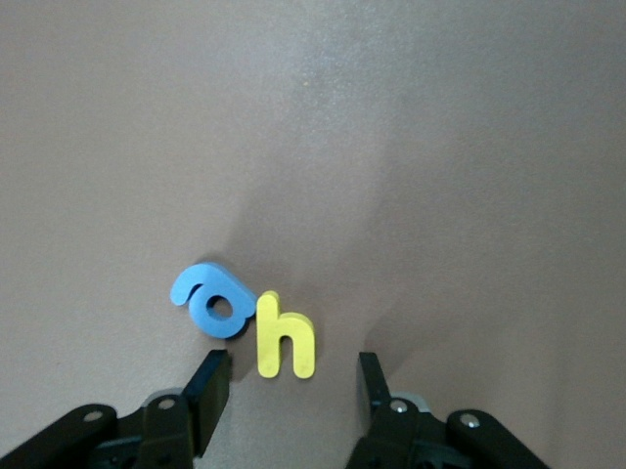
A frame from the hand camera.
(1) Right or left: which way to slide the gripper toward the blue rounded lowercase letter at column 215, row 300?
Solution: Left.
